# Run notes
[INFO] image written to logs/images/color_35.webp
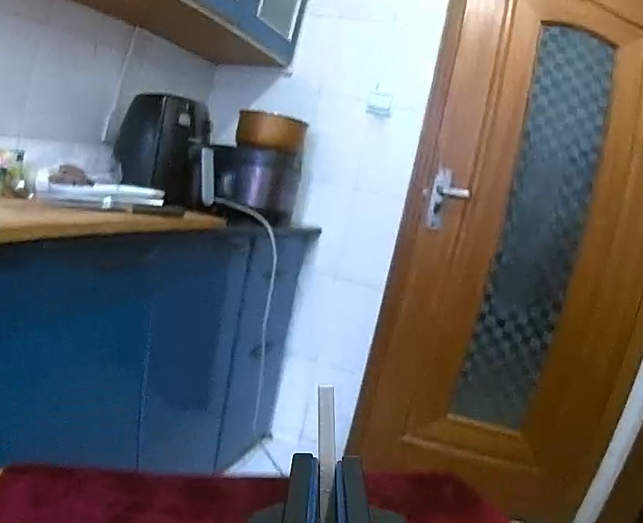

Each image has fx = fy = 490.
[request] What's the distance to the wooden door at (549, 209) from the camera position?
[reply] 1.34 m.
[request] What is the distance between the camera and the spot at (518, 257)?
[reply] 1.37 m.
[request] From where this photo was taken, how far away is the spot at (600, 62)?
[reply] 1.26 m.
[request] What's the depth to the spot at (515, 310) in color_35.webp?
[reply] 1.39 m.
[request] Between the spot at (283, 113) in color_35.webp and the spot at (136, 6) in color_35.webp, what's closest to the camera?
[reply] The spot at (136, 6) in color_35.webp.
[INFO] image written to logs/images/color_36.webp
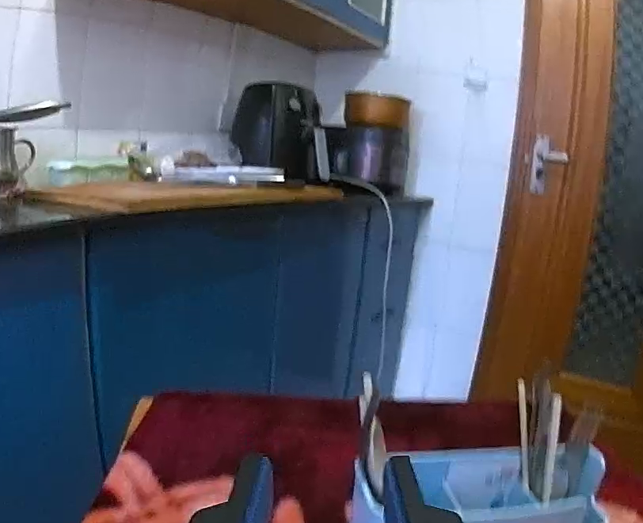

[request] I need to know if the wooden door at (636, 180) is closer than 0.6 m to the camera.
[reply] No.
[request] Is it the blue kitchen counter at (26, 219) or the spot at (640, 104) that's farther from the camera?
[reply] The spot at (640, 104).
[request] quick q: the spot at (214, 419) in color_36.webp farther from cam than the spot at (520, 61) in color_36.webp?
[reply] No.
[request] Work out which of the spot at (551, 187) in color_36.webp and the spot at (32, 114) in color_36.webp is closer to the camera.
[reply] The spot at (32, 114) in color_36.webp.
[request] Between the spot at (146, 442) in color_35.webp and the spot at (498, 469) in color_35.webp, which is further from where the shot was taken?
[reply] The spot at (498, 469) in color_35.webp.
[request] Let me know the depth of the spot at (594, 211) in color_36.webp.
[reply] 1.31 m.
